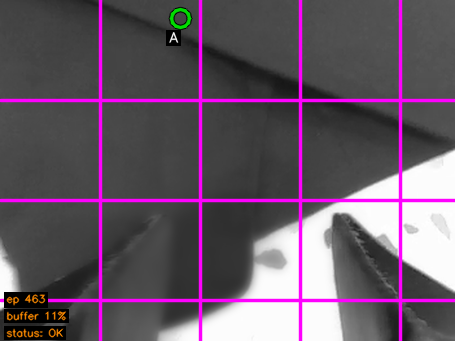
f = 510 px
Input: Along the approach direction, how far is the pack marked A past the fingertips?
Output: It's 71 mm.
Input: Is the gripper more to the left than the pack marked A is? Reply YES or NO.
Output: NO
